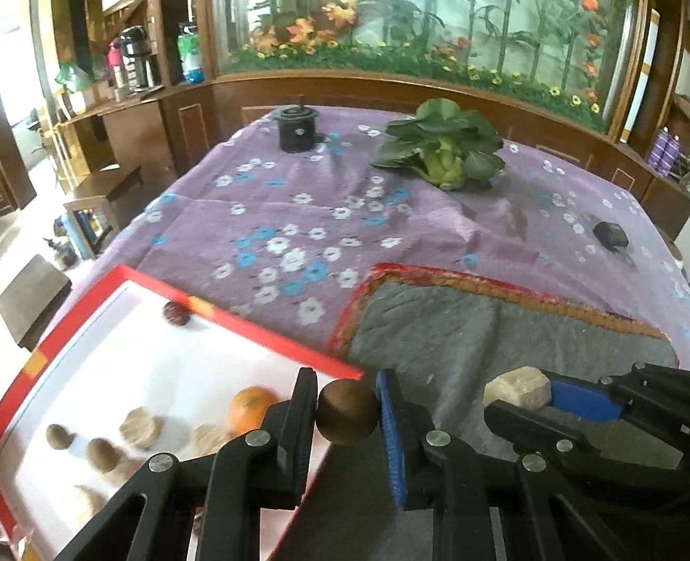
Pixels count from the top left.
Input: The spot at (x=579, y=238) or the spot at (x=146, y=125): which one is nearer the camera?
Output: It looks like the spot at (x=579, y=238) is nearer.
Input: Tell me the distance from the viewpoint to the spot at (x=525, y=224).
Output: Roughly 37.0 centimeters.
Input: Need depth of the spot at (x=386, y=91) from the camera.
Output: That's 110.0 centimeters.
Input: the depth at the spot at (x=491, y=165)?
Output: Maybe 34.3 centimeters.
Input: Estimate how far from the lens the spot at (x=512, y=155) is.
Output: I'd say 53.0 centimeters.
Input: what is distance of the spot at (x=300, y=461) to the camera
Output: 7.3 centimeters, roughly.
